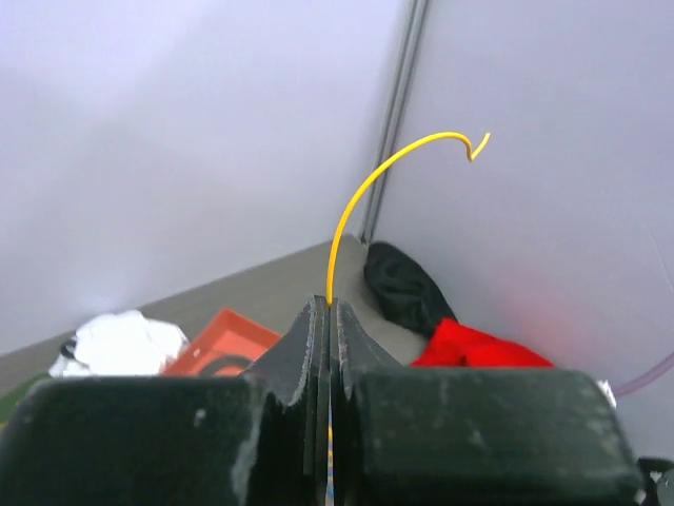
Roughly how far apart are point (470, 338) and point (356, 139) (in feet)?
1.569

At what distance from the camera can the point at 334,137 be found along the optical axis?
861 millimetres

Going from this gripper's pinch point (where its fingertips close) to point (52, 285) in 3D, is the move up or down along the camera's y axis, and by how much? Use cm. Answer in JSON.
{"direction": "down", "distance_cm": 3.1}

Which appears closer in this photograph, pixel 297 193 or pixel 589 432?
pixel 589 432

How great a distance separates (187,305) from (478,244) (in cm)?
60.3

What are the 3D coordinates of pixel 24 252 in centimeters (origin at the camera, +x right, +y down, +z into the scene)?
(-47.6, -0.4, 62.1)

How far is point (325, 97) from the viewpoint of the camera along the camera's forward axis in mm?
789

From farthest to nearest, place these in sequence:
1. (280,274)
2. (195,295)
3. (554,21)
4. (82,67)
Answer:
(280,274)
(195,295)
(554,21)
(82,67)

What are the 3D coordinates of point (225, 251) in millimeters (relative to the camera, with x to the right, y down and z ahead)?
(-236, -8, 870)

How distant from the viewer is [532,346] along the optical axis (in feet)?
2.652

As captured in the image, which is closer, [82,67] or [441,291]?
[82,67]

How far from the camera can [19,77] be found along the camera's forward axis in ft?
1.629

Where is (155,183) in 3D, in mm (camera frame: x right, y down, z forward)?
(-304, -118, 684)

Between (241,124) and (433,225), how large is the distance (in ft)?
1.511

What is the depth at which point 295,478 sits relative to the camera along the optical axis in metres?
0.057

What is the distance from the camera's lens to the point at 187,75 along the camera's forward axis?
2.010ft

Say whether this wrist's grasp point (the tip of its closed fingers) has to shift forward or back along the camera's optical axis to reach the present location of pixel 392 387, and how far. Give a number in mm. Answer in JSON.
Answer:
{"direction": "back", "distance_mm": 116}

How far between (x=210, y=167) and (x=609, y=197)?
25.57 inches

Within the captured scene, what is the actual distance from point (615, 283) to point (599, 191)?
0.149 metres

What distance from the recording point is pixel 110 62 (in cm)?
54.3

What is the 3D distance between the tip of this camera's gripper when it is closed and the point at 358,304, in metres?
0.763

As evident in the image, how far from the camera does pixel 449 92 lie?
0.787m

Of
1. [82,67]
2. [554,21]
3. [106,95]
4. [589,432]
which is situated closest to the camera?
[589,432]

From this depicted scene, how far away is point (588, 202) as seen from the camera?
64.8cm

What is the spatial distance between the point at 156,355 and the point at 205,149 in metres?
0.353

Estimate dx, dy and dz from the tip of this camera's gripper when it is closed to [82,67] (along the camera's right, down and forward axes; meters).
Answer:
(-0.327, -0.260, 0.380)
